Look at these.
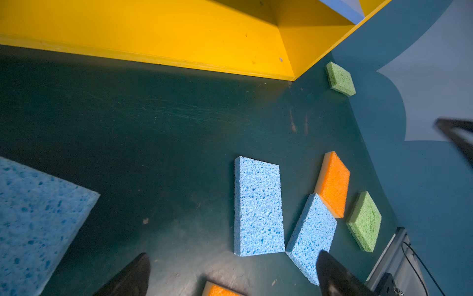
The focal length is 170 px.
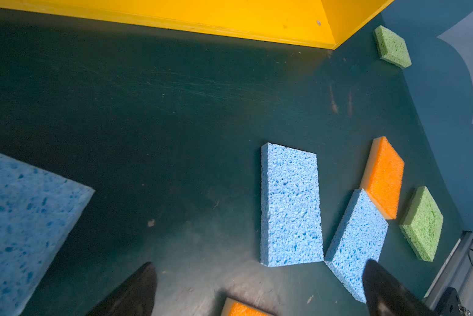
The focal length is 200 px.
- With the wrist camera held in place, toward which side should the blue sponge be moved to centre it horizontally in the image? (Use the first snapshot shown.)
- Right.
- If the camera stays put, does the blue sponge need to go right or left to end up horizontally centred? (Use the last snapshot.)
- Right.
